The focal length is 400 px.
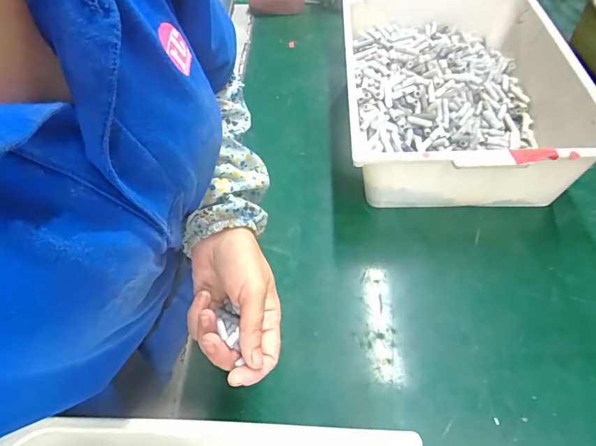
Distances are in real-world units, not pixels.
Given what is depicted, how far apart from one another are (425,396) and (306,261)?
185 mm

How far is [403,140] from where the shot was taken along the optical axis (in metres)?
0.52

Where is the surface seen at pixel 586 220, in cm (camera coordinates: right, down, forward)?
(34.1, -0.4, 47.8)

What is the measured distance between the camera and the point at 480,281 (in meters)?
0.45

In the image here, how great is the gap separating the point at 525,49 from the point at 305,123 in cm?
34.6

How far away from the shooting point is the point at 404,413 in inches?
15.36

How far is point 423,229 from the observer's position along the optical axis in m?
0.50

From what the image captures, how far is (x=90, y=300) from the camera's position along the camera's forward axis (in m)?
0.19

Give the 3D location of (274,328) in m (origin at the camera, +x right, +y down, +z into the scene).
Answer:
(-0.018, 0.081, 0.315)

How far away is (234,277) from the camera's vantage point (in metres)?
0.29

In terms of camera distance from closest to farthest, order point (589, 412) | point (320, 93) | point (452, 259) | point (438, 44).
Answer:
point (589, 412), point (452, 259), point (438, 44), point (320, 93)

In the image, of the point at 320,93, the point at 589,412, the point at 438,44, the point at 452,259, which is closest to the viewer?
the point at 589,412

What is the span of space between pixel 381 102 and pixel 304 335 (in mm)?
313

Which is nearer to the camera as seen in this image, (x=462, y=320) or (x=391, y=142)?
(x=462, y=320)

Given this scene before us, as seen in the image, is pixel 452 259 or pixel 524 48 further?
pixel 524 48

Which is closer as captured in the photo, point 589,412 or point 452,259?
point 589,412

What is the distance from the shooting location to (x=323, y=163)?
574mm

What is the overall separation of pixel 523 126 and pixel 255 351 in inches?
19.32

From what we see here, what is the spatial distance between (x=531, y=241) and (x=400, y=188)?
16.3cm

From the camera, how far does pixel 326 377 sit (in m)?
0.41

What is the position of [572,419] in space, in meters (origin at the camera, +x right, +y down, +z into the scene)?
(0.242, 0.172, 0.370)

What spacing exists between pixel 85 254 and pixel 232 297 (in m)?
0.13

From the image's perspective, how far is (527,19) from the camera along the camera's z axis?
586mm
